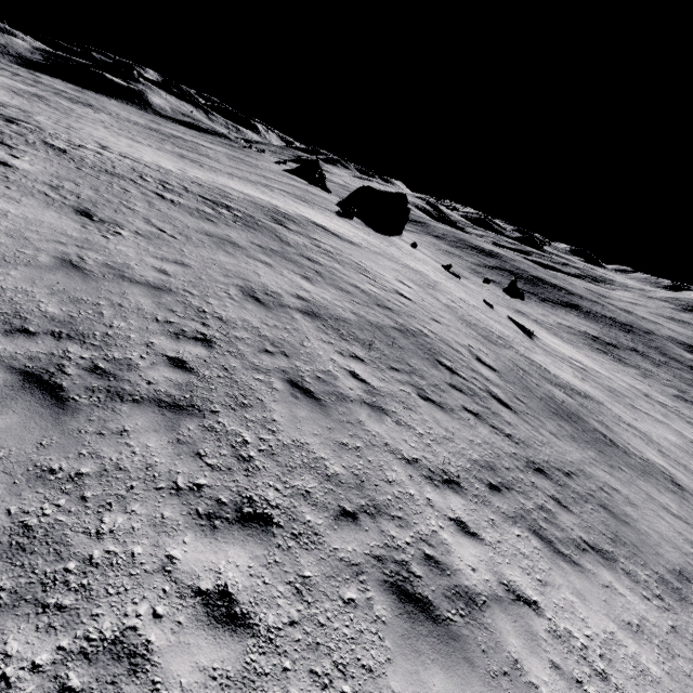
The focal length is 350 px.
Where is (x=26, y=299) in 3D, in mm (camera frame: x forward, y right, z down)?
(6211, -5735, -844)

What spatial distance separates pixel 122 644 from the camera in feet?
9.76

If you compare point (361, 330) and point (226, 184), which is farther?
point (226, 184)

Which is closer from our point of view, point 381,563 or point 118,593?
point 118,593

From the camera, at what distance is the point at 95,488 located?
13.1ft

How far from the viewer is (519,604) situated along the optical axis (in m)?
5.12

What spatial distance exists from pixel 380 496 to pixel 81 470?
412 centimetres

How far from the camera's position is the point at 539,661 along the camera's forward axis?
14.7 ft

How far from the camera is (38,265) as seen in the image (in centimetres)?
721

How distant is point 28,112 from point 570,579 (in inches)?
1800

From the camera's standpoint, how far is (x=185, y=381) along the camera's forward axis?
19.8 feet

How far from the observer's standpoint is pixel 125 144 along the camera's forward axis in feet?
99.0

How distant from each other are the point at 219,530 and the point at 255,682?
1.50 metres

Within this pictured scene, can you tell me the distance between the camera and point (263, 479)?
501cm

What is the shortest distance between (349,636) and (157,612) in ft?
6.52

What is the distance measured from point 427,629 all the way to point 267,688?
202 cm

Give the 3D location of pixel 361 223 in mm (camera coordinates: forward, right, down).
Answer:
(45781, 1931, -16238)

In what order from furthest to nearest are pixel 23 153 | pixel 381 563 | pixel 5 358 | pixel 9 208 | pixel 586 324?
1. pixel 586 324
2. pixel 23 153
3. pixel 9 208
4. pixel 5 358
5. pixel 381 563

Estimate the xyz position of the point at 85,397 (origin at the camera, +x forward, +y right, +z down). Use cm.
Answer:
(495, -374, 73)

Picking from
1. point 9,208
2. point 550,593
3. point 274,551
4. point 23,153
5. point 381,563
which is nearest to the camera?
point 274,551

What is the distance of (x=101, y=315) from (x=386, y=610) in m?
6.86

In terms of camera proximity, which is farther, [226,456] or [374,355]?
[374,355]

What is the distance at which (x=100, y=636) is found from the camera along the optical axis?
2.97m
